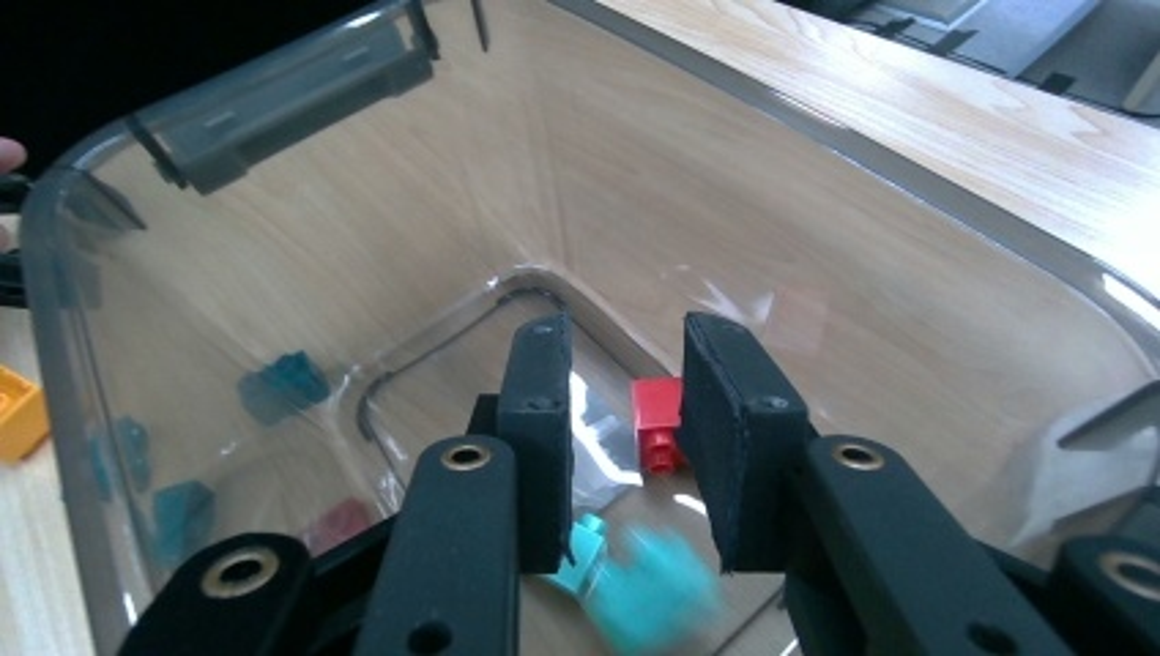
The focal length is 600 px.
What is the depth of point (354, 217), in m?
0.23
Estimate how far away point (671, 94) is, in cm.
16.6
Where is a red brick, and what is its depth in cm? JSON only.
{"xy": [657, 419], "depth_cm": 19.7}
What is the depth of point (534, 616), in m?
0.20
